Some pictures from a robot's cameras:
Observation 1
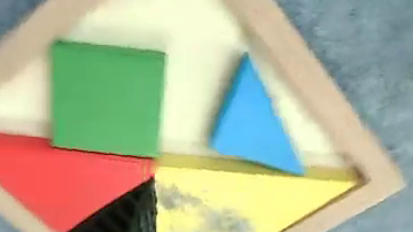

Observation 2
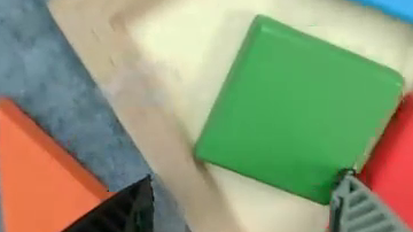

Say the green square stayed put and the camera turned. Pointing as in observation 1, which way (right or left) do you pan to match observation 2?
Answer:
left
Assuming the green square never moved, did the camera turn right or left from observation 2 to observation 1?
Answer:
right
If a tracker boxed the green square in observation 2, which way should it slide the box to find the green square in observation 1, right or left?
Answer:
left
